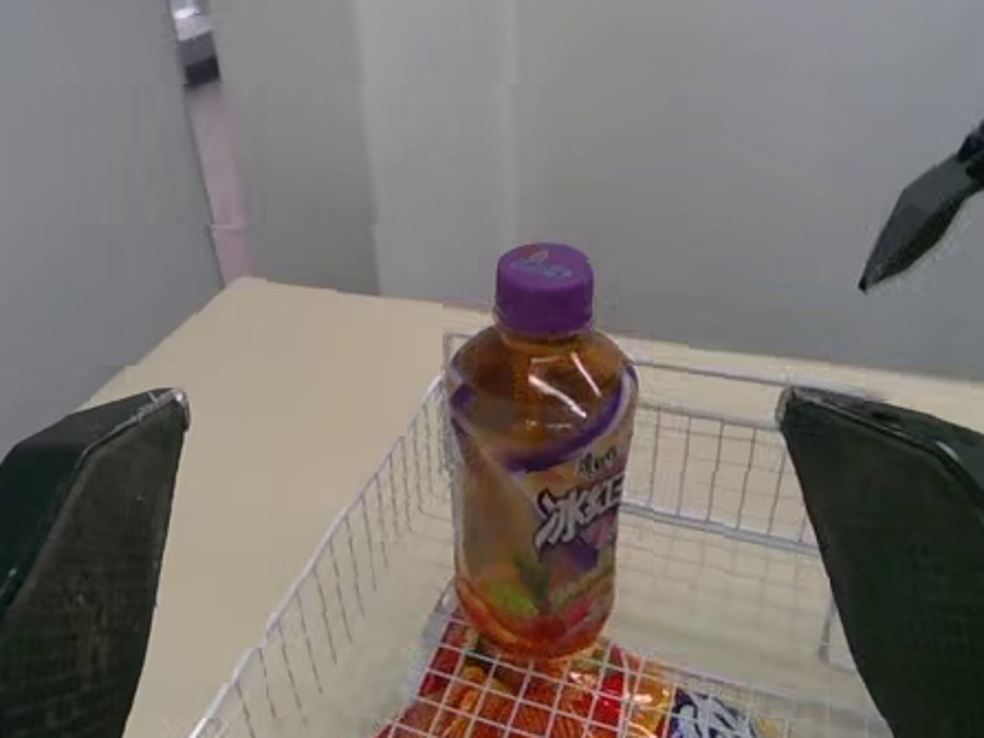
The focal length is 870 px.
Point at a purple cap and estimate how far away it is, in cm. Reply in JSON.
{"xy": [542, 276], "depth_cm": 23.4}
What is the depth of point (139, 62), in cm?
84.7
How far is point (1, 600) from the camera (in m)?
0.060
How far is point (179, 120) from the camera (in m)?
0.900
